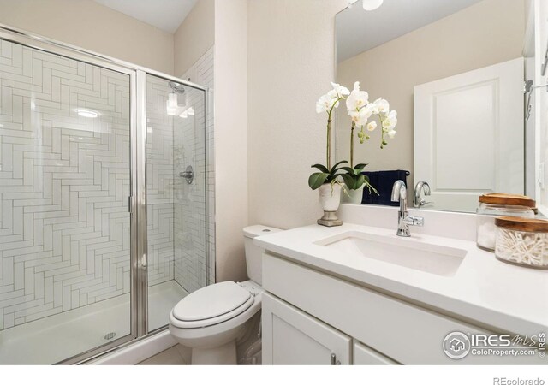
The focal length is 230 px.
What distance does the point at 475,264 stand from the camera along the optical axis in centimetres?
55

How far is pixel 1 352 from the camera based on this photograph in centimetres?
122

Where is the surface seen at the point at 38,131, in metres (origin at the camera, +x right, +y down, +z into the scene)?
(-1.45, -0.38, 1.41)

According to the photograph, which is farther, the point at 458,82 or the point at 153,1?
the point at 153,1

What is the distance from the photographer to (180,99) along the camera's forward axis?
1672 millimetres

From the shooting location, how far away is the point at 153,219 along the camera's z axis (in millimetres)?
1598

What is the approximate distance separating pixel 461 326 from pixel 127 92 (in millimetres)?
1851

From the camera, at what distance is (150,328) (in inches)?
52.7

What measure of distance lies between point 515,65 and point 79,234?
240 cm

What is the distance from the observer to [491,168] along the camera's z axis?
30.3 inches

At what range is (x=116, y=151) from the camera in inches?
61.8

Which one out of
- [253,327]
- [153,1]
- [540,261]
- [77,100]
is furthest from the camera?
[153,1]

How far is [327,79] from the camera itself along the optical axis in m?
1.17

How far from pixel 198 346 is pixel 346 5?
1709 mm

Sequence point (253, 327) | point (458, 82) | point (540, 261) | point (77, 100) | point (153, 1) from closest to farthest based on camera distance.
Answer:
point (540, 261) < point (458, 82) < point (253, 327) < point (77, 100) < point (153, 1)

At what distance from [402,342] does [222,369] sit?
364mm

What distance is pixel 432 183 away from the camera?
876 millimetres

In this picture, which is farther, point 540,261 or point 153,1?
point 153,1

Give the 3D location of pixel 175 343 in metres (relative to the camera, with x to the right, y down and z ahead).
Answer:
(-0.58, 0.89, 1.34)

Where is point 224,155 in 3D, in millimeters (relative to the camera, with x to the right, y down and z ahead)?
(-341, -258, 1576)

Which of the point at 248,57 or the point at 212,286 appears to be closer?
the point at 212,286

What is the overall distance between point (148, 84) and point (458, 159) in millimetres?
1730

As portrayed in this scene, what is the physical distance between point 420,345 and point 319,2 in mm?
1511
